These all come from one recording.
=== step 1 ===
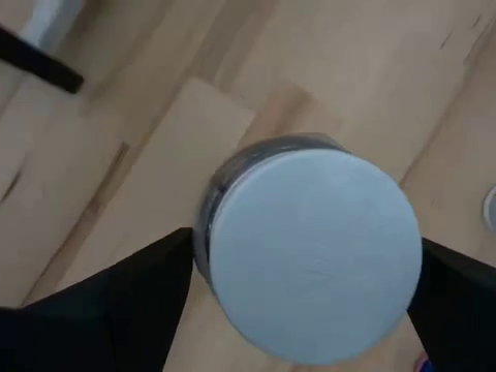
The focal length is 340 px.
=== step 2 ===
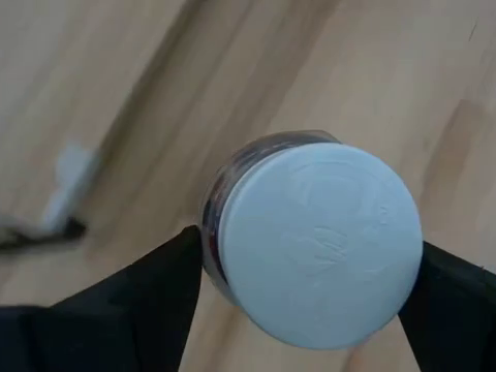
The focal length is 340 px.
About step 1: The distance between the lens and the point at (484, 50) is 19.4cm.
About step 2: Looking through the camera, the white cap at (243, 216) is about 7.5cm away.
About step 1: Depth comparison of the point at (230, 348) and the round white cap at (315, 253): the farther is the point at (230, 348).
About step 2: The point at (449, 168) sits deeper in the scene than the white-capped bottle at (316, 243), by 15.1cm.
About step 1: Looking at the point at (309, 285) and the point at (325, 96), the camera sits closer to the point at (309, 285).
